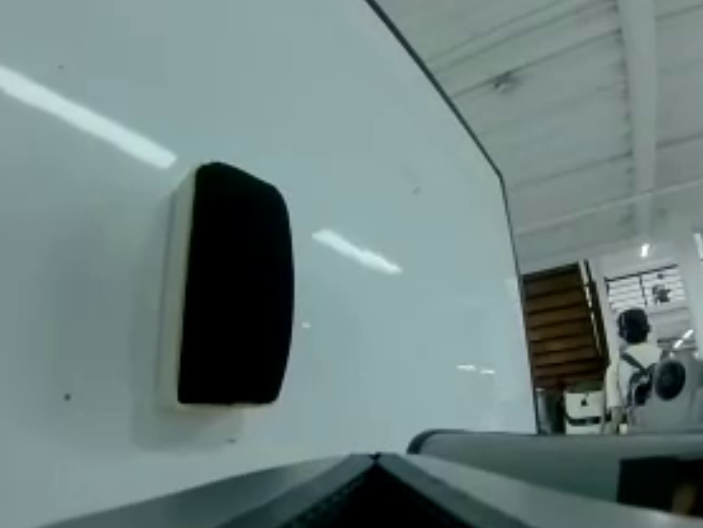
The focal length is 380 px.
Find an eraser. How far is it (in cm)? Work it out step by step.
Pixel: (234, 285)
Endpoints: (163, 284), (292, 292)
Size in pixels = √((292 − 163)² + (292 − 284)²) = 129 px
Actual size ≈ 6.2 cm
Depth = focal length × actual size ÷ size in pixels = 380 × 6.2 ÷ 129 = 18.3 cm
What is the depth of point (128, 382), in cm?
14.4
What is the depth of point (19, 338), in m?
0.111
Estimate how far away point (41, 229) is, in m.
0.125
